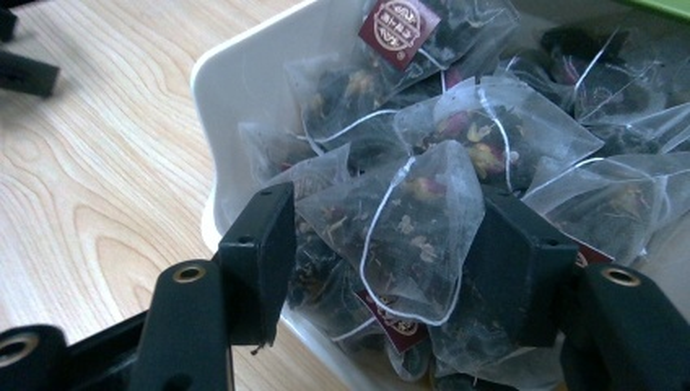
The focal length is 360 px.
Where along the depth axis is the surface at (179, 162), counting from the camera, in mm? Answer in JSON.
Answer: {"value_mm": 223}
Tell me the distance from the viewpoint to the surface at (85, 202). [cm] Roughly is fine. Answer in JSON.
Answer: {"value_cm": 20}
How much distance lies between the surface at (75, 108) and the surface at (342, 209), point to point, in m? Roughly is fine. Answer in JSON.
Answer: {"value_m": 0.26}
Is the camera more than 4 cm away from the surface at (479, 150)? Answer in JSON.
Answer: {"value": true}
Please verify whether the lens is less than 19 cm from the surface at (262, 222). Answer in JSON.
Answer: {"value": true}
